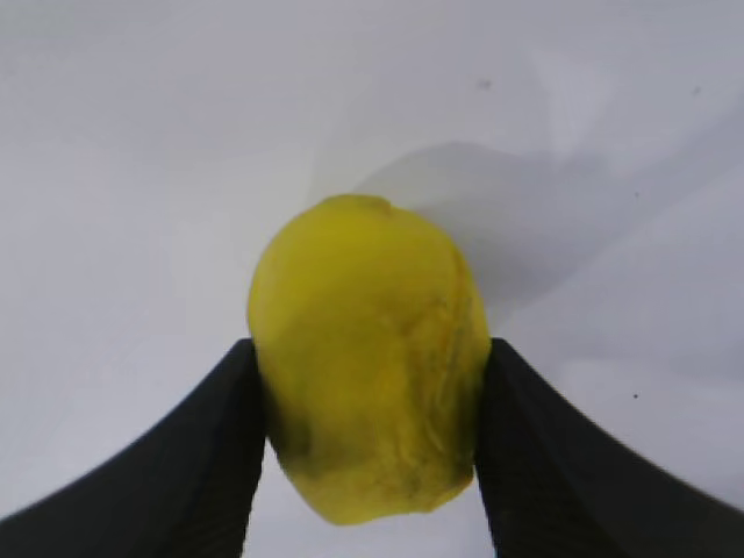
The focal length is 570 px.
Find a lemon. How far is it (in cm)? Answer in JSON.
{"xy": [367, 324], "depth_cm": 10.0}
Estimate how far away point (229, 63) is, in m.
0.13
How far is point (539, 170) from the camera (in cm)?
13.5
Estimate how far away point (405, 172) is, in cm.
13.6
